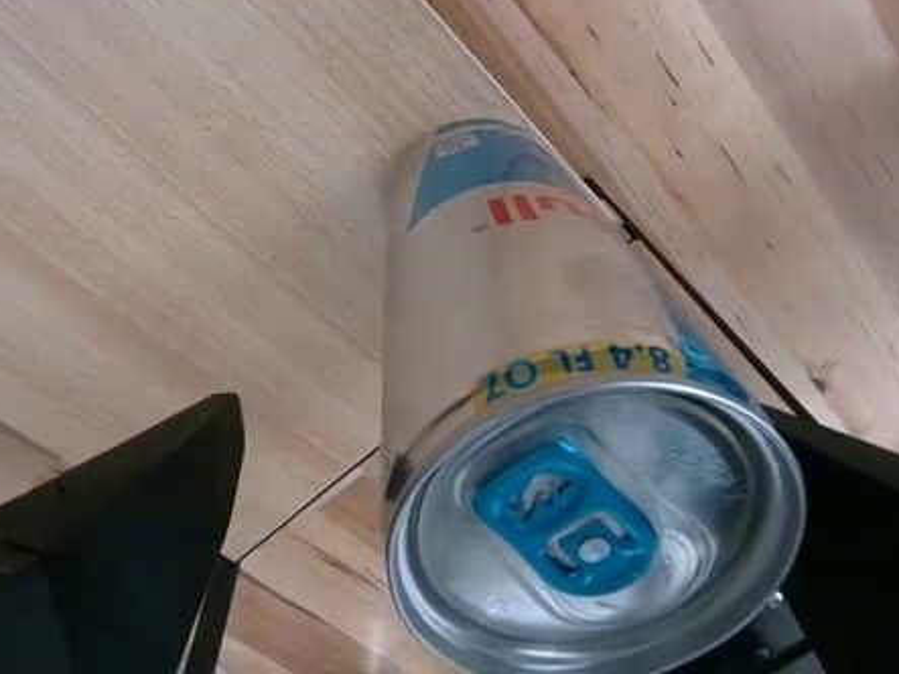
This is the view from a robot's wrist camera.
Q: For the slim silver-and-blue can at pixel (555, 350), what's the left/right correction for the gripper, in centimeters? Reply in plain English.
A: 0.4 cm to the right, approximately.
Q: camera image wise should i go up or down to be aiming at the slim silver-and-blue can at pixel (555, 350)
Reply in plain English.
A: Nudge it up.
